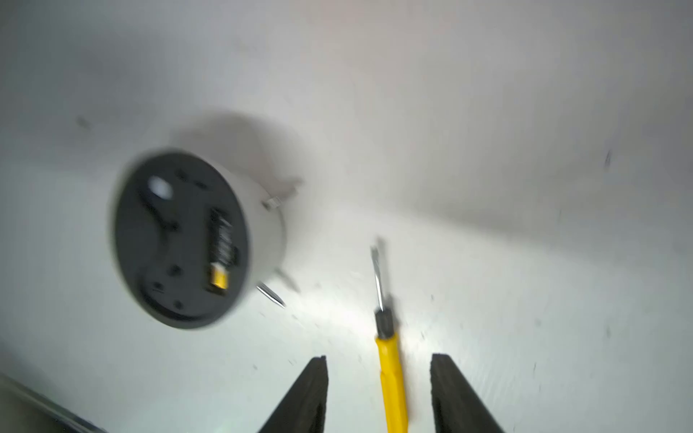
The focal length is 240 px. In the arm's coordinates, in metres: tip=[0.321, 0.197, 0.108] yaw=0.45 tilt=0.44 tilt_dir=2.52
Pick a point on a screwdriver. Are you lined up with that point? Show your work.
Screwdriver: at (390, 367)
Where the gripper would land: (397, 285)
Offset right in the image ≈ -0.004 m
Offset up in the image ≈ -0.056 m
Image right, in the arm's axes = (cos(yaw), sin(yaw)) = (cos(0.45), sin(0.45)) = (0.900, 0.435)
Image up, in the arm's axes = (-sin(yaw), cos(yaw)) = (-0.435, 0.900)
Move = offset right × image right + offset up × image up = -0.004 × (0.900, 0.435) + (-0.056) × (-0.435, 0.900) = (0.021, -0.052) m
Goal = tip + move = (0.321, 0.197) + (0.021, -0.052) = (0.342, 0.145) m
Length of the move = √(0.021² + (-0.052)²) = 0.056 m
Lined up (within 0.02 m)? 0.056 ≥ 0.02, so no
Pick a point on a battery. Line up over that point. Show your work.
Battery: at (221, 255)
Where the gripper would land: (397, 285)
Offset right in the image ≈ -0.115 m
Offset up in the image ≈ 0.026 m
Image right, in the arm's axes = (cos(yaw), sin(yaw)) = (cos(0.45), sin(0.45)) = (0.900, 0.435)
Image up, in the arm's axes = (-sin(yaw), cos(yaw)) = (-0.435, 0.900)
Move = offset right × image right + offset up × image up = -0.115 × (0.900, 0.435) + 0.026 × (-0.435, 0.900) = (-0.115, -0.027) m
Goal = tip + move = (0.321, 0.197) + (-0.115, -0.027) = (0.206, 0.170) m
Length of the move = √((-0.115)² + (-0.027)²) = 0.118 m
Lined up to begin with (within 0.02 m)? 0.118 ≥ 0.02, so no
